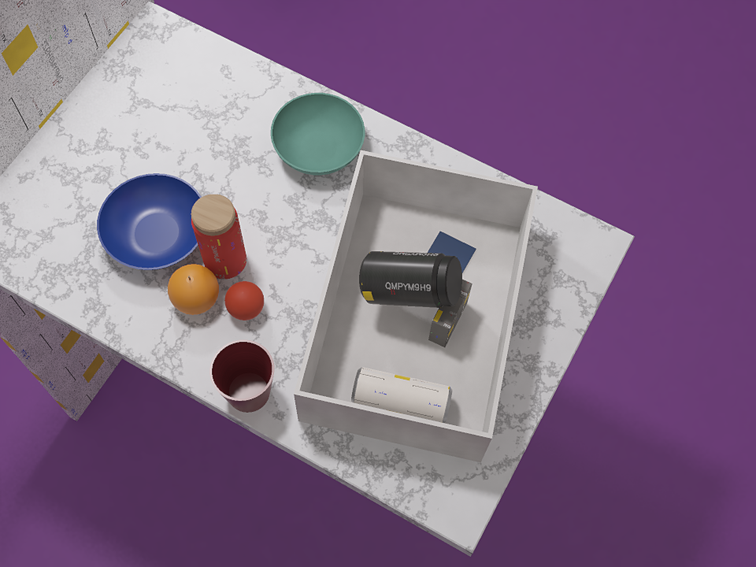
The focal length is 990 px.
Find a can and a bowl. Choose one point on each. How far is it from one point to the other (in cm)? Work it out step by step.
Can: pixel (402, 394), depth ≈ 135.2 cm
Bowl: pixel (149, 221), depth ≈ 151.1 cm
Difference across the image ≈ 45.3 cm
Depth difference = 151.1 - 135.2 = 15.9 cm
Total distance = √(difference across the image² + depth difference²) = √(45.3² + 15.9²) = 48.0 cm
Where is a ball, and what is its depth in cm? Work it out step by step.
Location: (244, 300)
Opposite edges: (230, 314), (258, 286)
Size in pixels = √((258 - 230)² + (314 - 286)²) = 40 px
Actual size ≈ 5.5 cm
Distance from the camera = focal length · actual size / size in pixels = 990 · 5.5 / 40 = 136.1 cm
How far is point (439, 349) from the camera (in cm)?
143.6
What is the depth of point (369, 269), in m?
1.369
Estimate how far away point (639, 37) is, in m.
2.753
